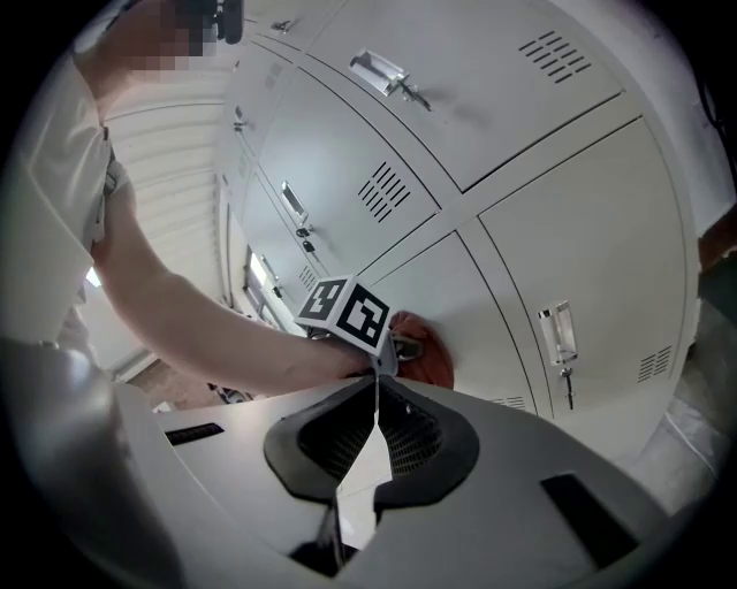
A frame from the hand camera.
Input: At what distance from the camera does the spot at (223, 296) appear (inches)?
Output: It's roughly 122.2 in from the lens.
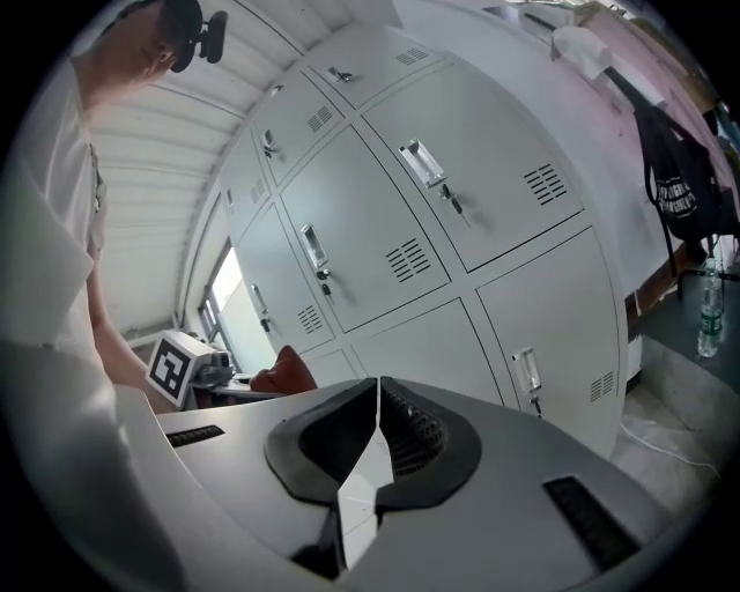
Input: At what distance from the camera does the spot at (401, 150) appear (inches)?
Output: It's roughly 10.7 in from the lens.
